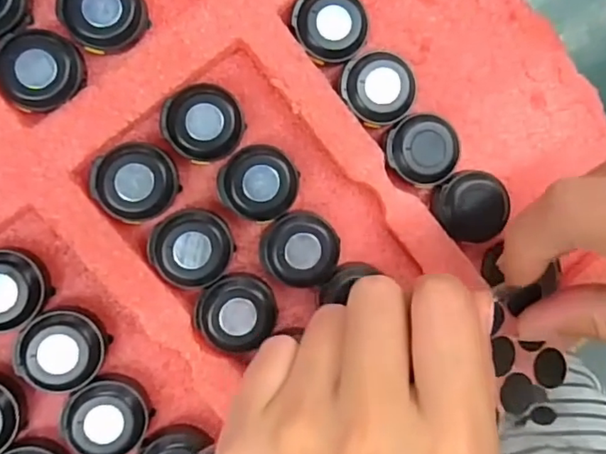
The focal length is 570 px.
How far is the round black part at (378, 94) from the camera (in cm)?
23.2
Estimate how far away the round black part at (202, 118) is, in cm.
22.1
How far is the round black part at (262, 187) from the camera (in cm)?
22.4
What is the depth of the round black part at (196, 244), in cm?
22.1
